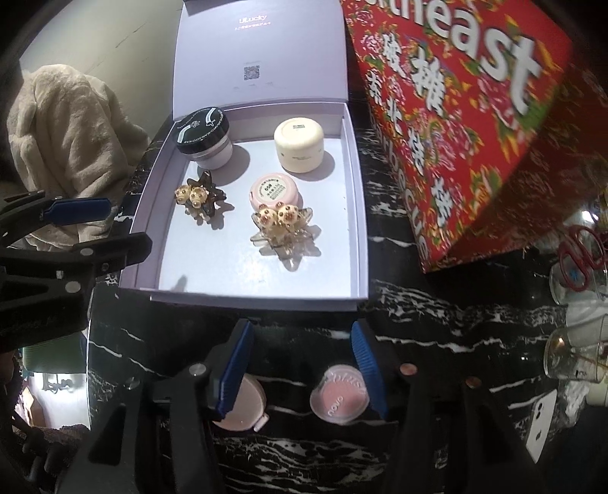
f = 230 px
Question: What's the z-distance of the spot at x=228, y=285 from the camera? Use cm. Format: JSON
Answer: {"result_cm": 22.2}

Question: Say how far the spot at x=218, y=341 is from the spot at x=193, y=409. Use cm. Format: JSON
Answer: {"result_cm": 16.6}

Question: which is deeper the spot at x=193, y=409 or the spot at x=218, y=341
Format: JSON
Answer: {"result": "spot at x=218, y=341"}

Question: What is the depth value of the spot at x=154, y=307? Use cm. Format: JSON
Answer: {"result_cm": 22.3}

Question: Range to the spot at x=182, y=444? Use cm. Format: JSON
Answer: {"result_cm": 4.2}

